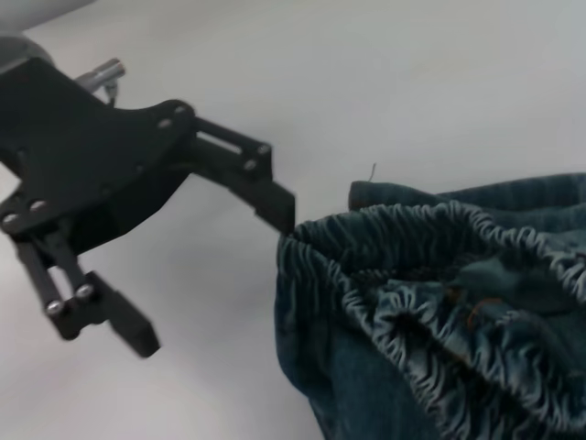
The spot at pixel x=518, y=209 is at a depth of 31.4 cm.
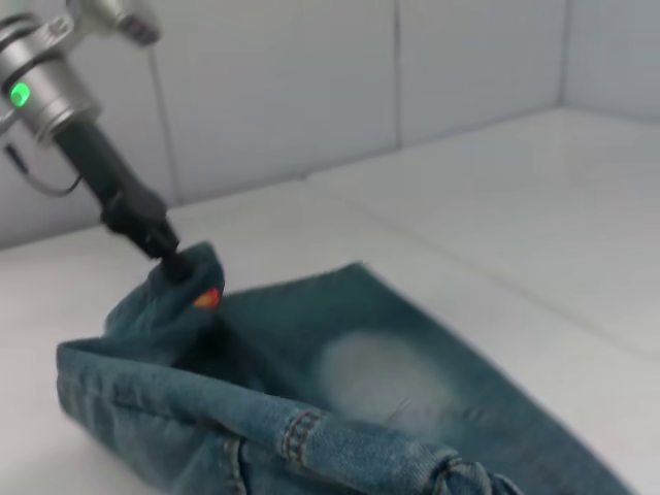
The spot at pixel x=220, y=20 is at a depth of 87.4 cm.
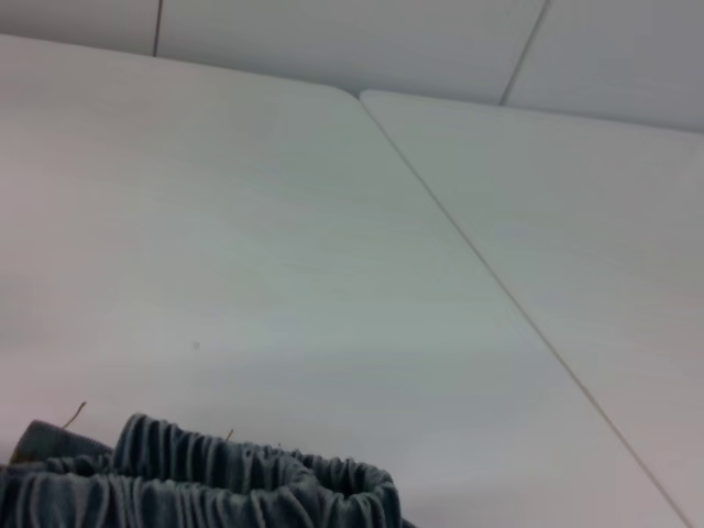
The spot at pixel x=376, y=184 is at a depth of 54.4 cm.
